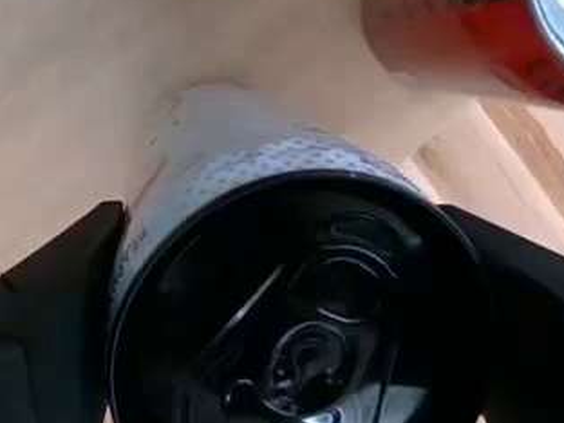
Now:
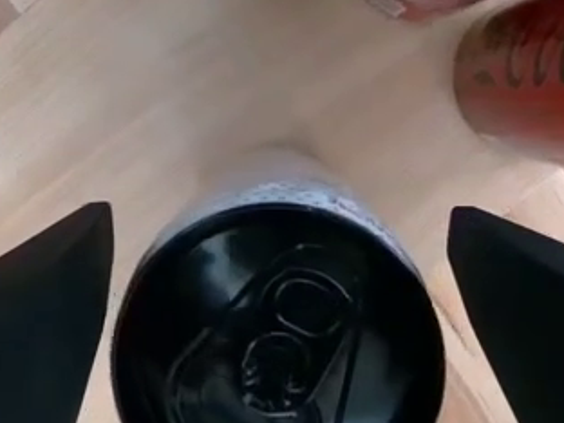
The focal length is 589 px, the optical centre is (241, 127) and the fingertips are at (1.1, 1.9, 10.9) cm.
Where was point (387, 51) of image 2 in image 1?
out of view
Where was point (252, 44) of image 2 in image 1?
out of view
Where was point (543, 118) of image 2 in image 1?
[440, 47]
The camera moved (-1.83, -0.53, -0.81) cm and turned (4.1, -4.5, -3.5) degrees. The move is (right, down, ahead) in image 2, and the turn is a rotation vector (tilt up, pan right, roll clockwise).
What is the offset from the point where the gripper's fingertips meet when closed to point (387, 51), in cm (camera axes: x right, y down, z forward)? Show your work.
In image 1: out of view, so can't triangulate
Depth by eye ≈ 24.6 cm
Right of the camera = (x − centre x) × depth / focal length = (387 − 241) × 24.6 / 589 = 6.1 cm
Down from the camera = (y − centre y) × depth / focal length = (51 − 127) × 24.6 / 589 = -3.2 cm
From the fingertips = (right, down, depth) − fingertips = (6.1, -3.2, 24.6) − (1.1, 1.9, 10.9) = (5.0, -5.1, 13.7) cm
Between the fingers? no
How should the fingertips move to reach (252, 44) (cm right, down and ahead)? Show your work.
In image 1: out of view, so can't triangulate
Depth by eye ≈ 24.9 cm
Right of the camera = (x − centre x) × depth / focal length = (252 − 241) × 24.9 / 589 = 0.5 cm
Down from the camera = (y − centre y) × depth / focal length = (44 − 127) × 24.9 / 589 = -3.5 cm
From the fingertips = (right, down, depth) − fingertips = (0.5, -3.5, 24.9) − (1.1, 1.9, 10.9) = (-0.6, -5.4, 14.0) cm
Between the fingers? no
